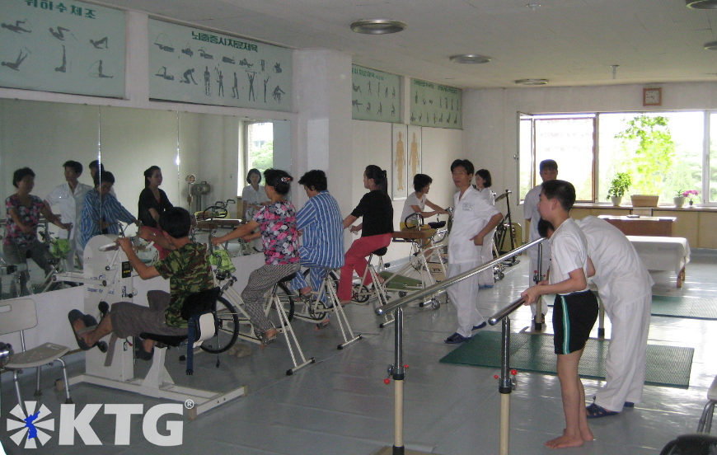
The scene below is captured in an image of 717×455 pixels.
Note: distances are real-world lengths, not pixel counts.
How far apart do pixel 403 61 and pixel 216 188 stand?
3520 millimetres

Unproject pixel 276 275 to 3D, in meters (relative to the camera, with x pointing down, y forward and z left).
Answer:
(0.38, 5.41, 0.65)

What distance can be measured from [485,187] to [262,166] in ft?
10.3

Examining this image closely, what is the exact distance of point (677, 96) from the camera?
38.5 feet

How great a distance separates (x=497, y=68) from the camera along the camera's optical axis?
9.74m

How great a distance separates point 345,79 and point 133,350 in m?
4.48

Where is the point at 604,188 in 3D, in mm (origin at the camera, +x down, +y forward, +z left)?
(-738, 12758, -4636)

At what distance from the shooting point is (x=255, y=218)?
543 cm

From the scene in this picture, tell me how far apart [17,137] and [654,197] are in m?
10.5

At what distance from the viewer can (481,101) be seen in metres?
12.8

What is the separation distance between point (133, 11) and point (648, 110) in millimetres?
9454

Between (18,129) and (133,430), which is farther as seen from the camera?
(18,129)

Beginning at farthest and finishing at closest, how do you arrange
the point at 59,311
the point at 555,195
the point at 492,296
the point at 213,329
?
the point at 492,296 → the point at 59,311 → the point at 213,329 → the point at 555,195

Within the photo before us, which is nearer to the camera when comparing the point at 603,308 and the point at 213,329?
the point at 213,329

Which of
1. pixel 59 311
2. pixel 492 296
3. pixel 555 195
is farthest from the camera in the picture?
pixel 492 296

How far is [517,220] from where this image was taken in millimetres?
12766

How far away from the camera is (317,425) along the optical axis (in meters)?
4.06

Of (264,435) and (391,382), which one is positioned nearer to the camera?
(264,435)

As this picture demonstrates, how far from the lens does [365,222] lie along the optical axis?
21.6 ft

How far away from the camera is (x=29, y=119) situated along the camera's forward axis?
495cm

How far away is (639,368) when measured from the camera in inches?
160

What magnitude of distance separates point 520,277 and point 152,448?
6784mm

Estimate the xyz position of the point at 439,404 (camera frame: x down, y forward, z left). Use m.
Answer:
(1.15, 4.42, -0.53)
